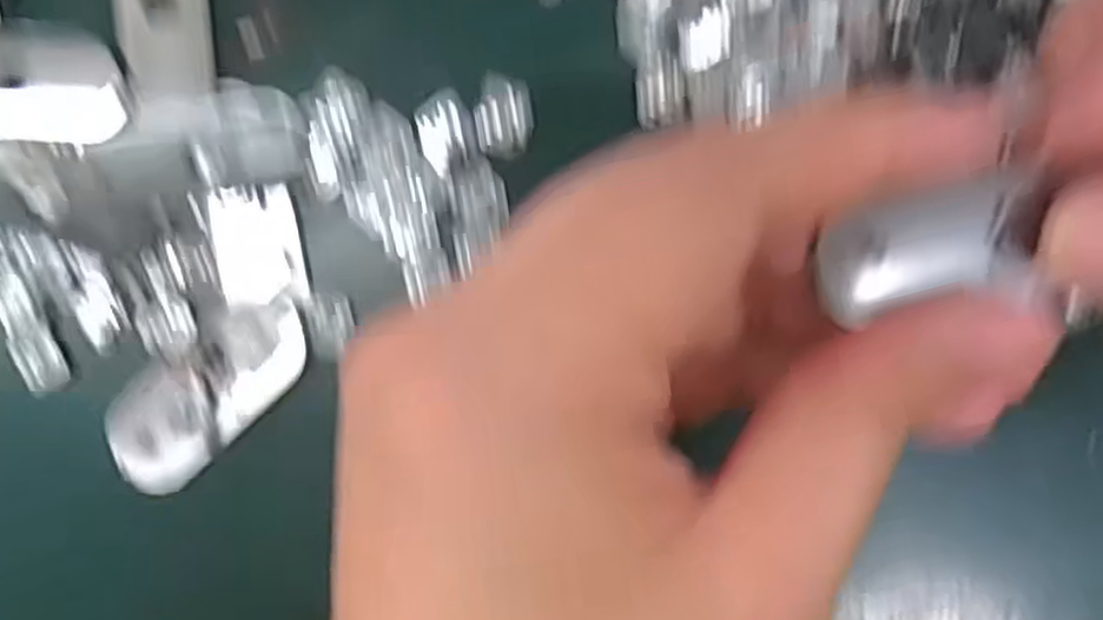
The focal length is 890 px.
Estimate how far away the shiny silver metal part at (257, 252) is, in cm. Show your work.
Endpoints: (243, 191), (264, 304)
Physical span ≈ 2.4 cm
Span in the image = √((264 − 243)² + (304 − 191)²) = 115 px
Depth = focal length × physical span ÷ span in the image = 890 × 2.4 ÷ 115 = 18.6 cm
